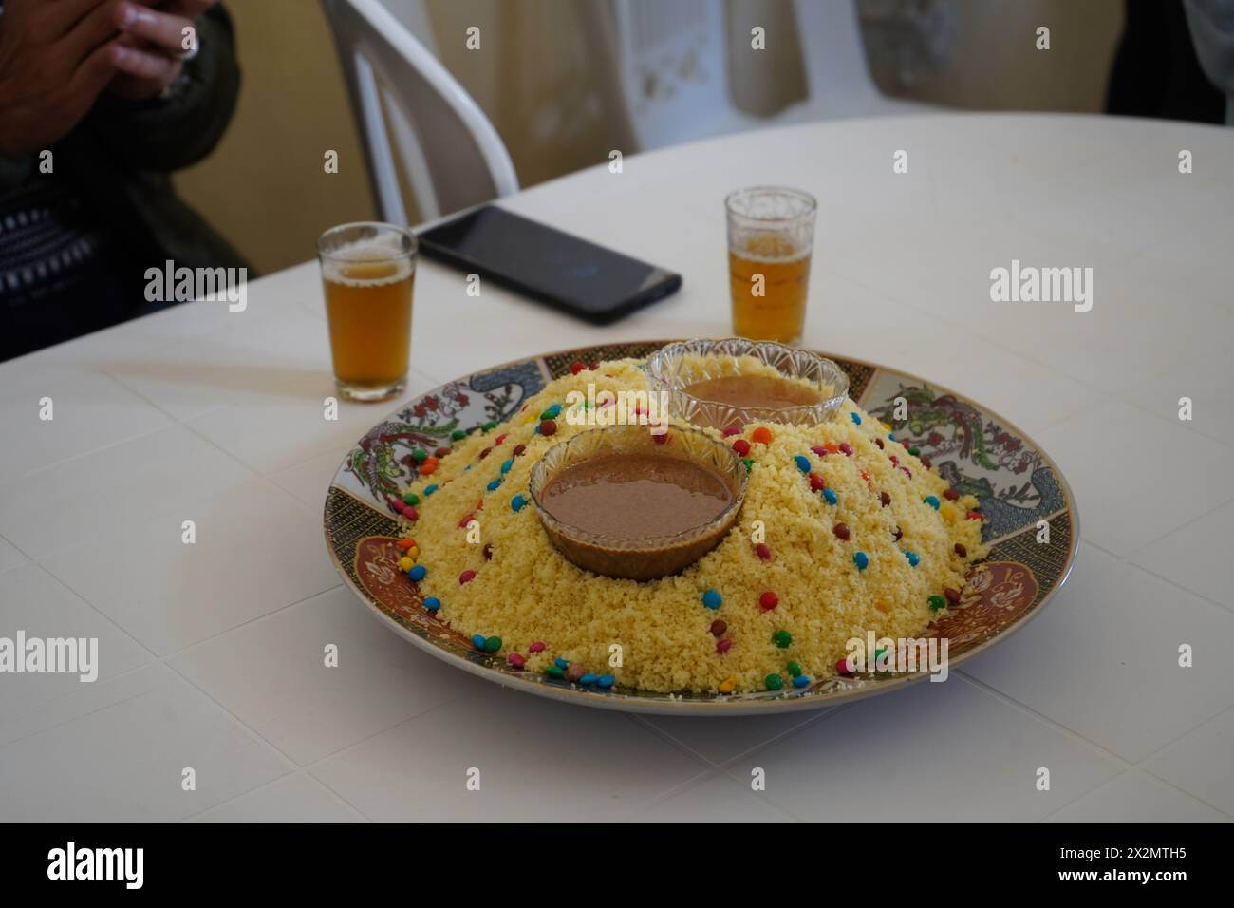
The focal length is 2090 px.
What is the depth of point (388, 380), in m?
1.167
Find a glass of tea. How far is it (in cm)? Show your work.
Location: (369, 305)
Edge pixels: (365, 224), (371, 399)
Apparent span = √((371 - 365)² + (399 - 224)²) = 175 px
Real span ≈ 9.7 cm
Distance from the camera = focal length × real span / apparent span = 2090 × 9.7 / 175 = 115.8 cm
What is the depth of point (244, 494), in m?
1.070
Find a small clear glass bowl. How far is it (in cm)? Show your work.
Location: (646, 546)
Edge pixels: (535, 512), (743, 492)
Apparent span = √((743 - 535)² + (512 - 492)²) = 209 px
Real span ≈ 9.0 cm
Distance from the camera = focal length × real span / apparent span = 2090 × 9.0 / 209 = 90.0 cm
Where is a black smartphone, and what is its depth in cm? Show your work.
Location: (547, 264)
Edge pixels: (426, 230), (673, 292)
Apparent span = √((673 - 426)² + (292 - 230)²) = 255 px
Real span ≈ 15.8 cm
Distance from the camera = focal length × real span / apparent span = 2090 × 15.8 / 255 = 129.5 cm
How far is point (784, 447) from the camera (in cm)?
94.6
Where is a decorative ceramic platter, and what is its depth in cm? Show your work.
Location: (929, 427)
Edge pixels: (325, 520), (1077, 526)
Apparent span = √((1077 - 325)² + (526 - 520)²) = 752 px
Real span ≈ 35.7 cm
Distance from the camera = focal length × real span / apparent span = 2090 × 35.7 / 752 = 99.2 cm
